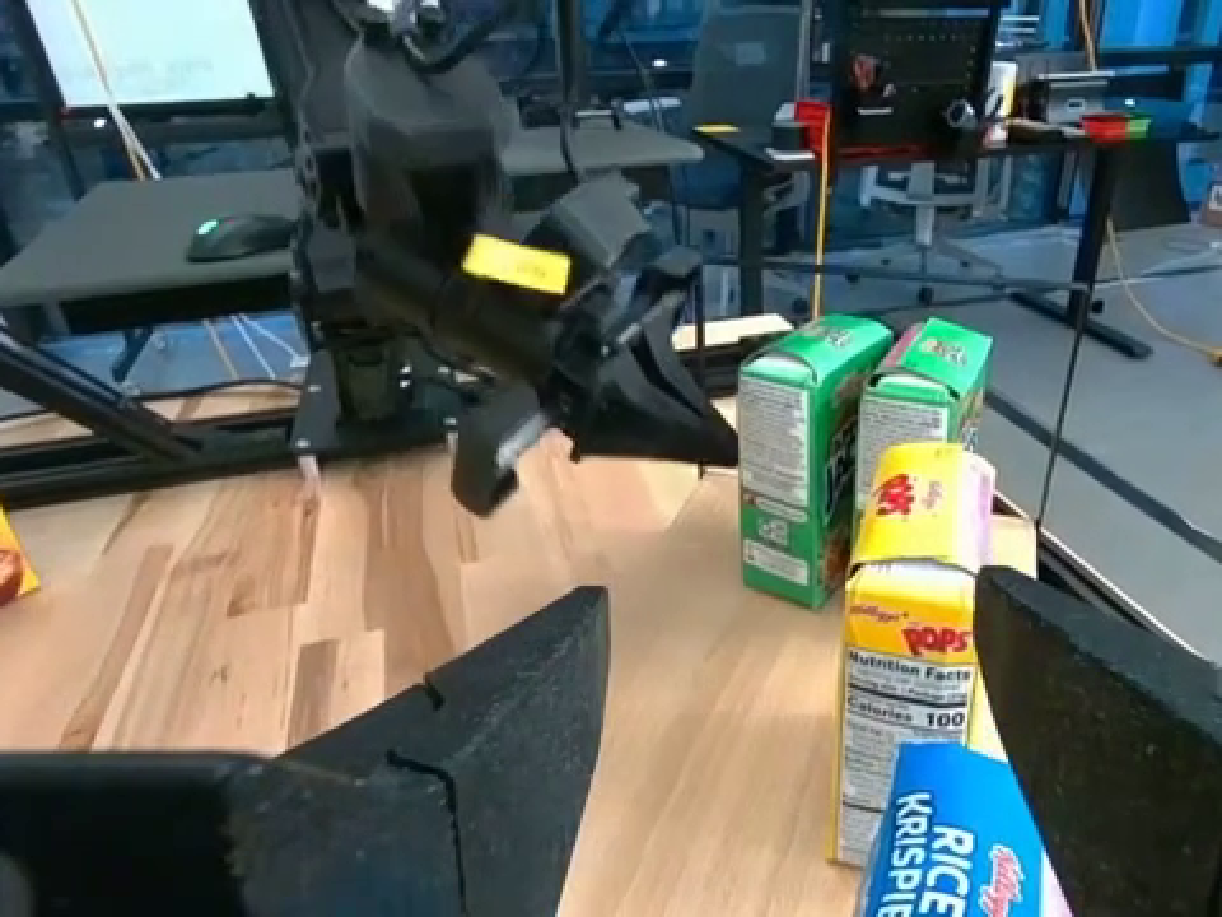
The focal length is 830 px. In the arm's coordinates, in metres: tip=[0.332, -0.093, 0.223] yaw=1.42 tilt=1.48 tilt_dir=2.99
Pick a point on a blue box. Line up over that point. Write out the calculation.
Blue box: at (958, 854)
Where the gripper would land: below the picture
Error right in the picture ≈ 0.031 m
Error up in the picture ≈ 0.008 m
Picture right, in the arm's axes = (cos(yaw), sin(yaw)) = (cos(1.42), sin(1.42)) = (0.150, 0.989)
Picture up, in the arm's axes = (-sin(yaw), cos(yaw)) = (-0.989, 0.150)
Move = error right × picture right + error up × picture up = 0.031 × (0.150, 0.989) + 0.008 × (-0.989, 0.150) = (-0.003, 0.032) m
Target = tip + move = (0.332, -0.093) + (-0.003, 0.032) = (0.329, -0.061) m
Distance to move = √((-0.003)² + 0.032²) = 0.032 m
Already lined up (within 0.02 m)? 0.032 ≥ 0.02, so no
